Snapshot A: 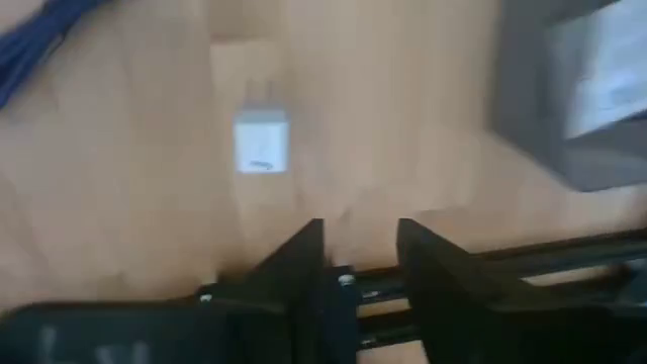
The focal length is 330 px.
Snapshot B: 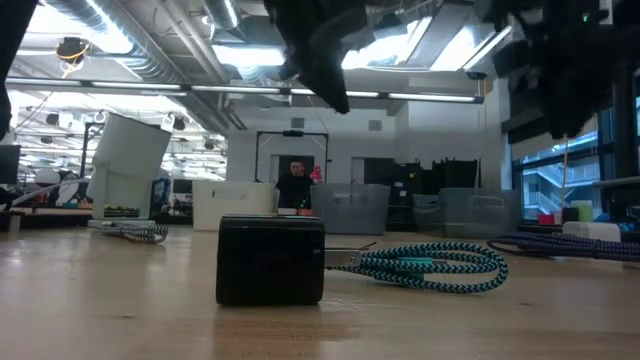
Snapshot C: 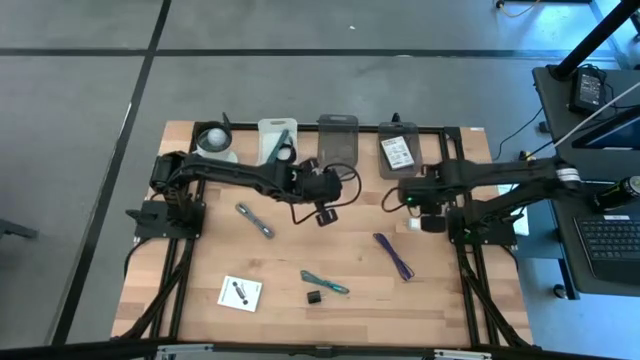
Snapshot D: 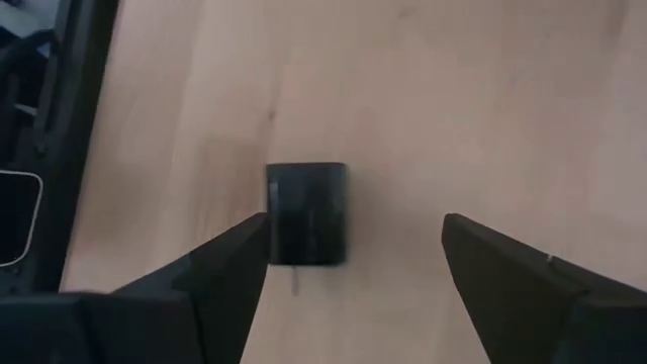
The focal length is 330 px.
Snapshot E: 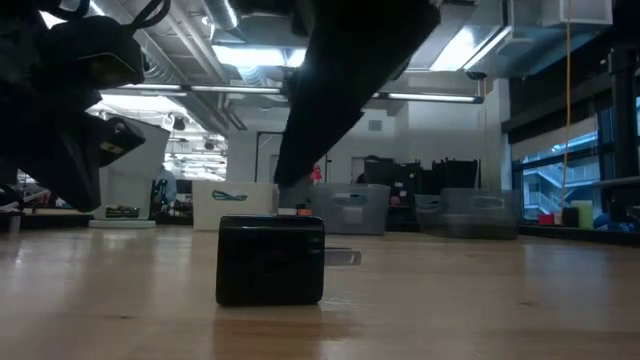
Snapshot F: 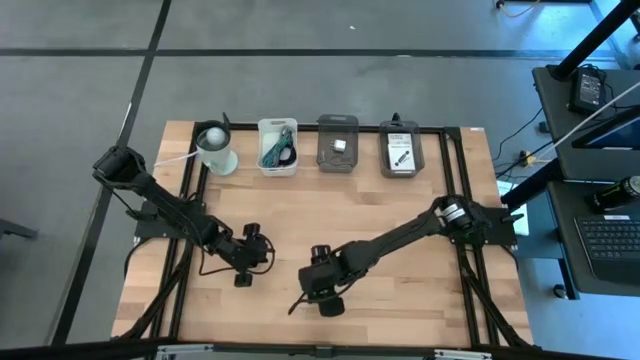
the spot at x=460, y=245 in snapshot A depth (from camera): 31.2 cm
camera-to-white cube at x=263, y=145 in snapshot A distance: 21.2 cm
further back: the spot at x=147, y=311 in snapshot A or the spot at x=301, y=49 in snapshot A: the spot at x=301, y=49 in snapshot A
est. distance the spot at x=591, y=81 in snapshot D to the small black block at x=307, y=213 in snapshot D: 13.3 cm
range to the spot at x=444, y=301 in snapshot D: 14.2 cm
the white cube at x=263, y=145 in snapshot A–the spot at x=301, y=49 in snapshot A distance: 7.1 cm
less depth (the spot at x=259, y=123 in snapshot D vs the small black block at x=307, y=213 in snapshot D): the small black block at x=307, y=213 in snapshot D
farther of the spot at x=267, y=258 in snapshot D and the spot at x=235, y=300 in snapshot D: the spot at x=267, y=258 in snapshot D
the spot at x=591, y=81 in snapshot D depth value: 13.8 cm
